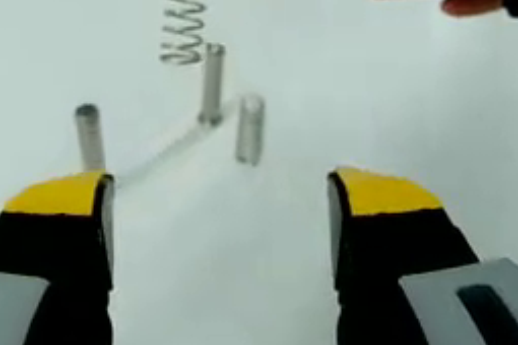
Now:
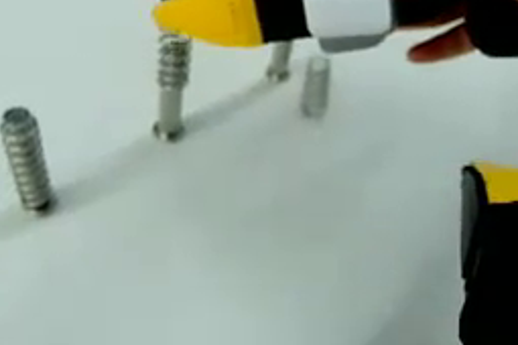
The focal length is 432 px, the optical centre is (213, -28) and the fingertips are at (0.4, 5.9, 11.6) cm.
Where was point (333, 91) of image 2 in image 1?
[268, 132]
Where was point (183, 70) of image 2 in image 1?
[97, 135]
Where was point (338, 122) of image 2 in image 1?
[274, 165]
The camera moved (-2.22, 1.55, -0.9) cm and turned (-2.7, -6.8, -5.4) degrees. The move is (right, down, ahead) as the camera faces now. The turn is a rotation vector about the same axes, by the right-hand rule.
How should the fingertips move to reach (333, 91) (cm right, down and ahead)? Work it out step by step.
Same point in image 1: (268, 132)
Lens distortion: too large to triangulate
Depth ≈ 27.3 cm
Right of the camera ≈ 8.0 cm
Down from the camera ≈ 8.0 cm
Offset = (right, down, depth) - fingertips = (8.0, 8.0, 27.3) - (0.4, 5.9, 11.6) = (7.6, 2.1, 15.7) cm
Between the fingers? no
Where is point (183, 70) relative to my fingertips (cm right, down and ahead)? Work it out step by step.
Same point in image 1: (97, 135)
Lens distortion: too large to triangulate
Depth ≈ 20.2 cm
Right of the camera = (x - centre x) × depth / focal length = (183 - 213) × 20.2 / 432 = -1.4 cm
Down from the camera = (y - centre y) × depth / focal length = (70 - (-28)) × 20.2 / 432 = 4.6 cm
Offset = (right, down, depth) - fingertips = (-1.4, 4.6, 20.2) - (0.4, 5.9, 11.6) = (-1.8, -1.3, 8.6) cm
Between the fingers? no
